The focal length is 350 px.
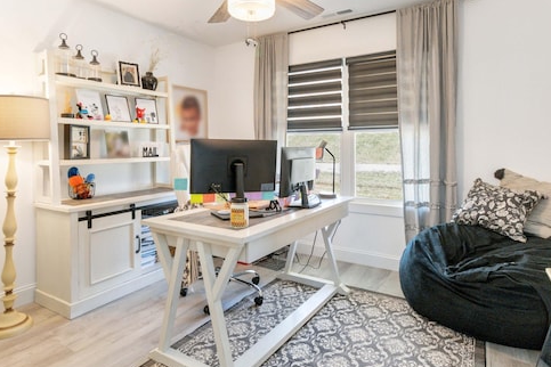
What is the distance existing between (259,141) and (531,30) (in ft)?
8.28

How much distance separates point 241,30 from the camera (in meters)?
3.87

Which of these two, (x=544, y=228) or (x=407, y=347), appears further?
(x=544, y=228)

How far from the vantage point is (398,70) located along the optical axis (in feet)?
11.0

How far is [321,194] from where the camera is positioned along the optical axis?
10.0 feet

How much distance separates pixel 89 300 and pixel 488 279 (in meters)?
2.77

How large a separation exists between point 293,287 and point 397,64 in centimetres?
231

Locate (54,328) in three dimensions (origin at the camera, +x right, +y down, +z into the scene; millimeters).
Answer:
(-1541, 1007, 2336)

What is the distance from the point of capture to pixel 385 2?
3.23 meters

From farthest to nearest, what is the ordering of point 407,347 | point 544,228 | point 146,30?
1. point 146,30
2. point 544,228
3. point 407,347

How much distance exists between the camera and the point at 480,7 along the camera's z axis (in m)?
3.10

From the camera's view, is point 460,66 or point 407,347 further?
point 460,66

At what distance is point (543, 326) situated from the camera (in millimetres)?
2123

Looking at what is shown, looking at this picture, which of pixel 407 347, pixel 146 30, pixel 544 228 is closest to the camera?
pixel 407 347

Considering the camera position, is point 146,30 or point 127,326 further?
point 146,30

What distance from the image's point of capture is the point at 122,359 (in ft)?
6.69

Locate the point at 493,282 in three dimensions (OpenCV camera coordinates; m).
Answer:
(1.33, 0.60, 2.27)

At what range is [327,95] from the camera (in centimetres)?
384

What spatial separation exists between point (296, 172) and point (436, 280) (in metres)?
1.19

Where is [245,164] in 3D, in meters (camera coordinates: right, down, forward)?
(-0.19, -0.12, 2.15)

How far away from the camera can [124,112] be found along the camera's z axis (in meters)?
3.09

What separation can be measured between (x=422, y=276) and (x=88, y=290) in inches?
96.3

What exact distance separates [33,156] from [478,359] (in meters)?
3.38
